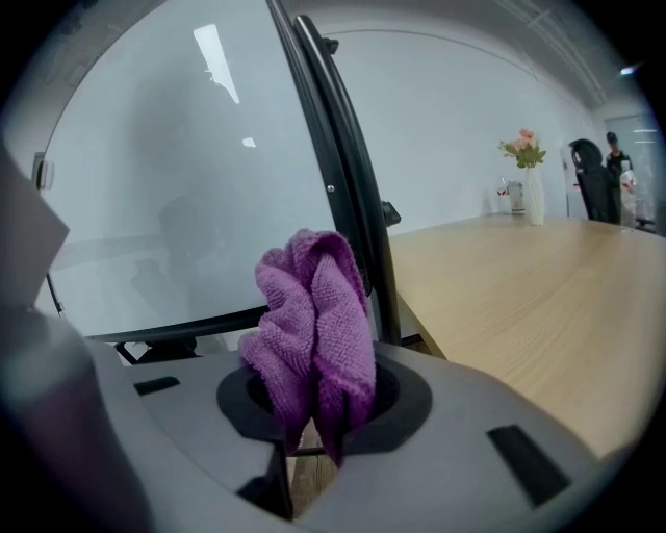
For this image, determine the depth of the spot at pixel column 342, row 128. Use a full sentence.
From the look of it, the spot at pixel column 342, row 128 is 103 mm from the camera.

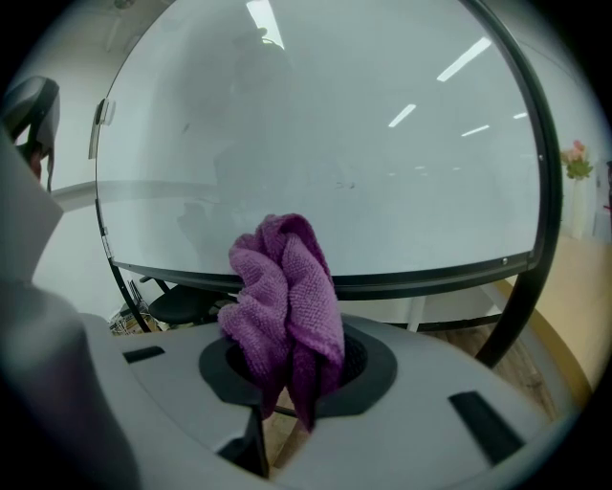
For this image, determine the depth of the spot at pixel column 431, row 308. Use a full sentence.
From the look of it, the spot at pixel column 431, row 308 is 595 mm from the camera.

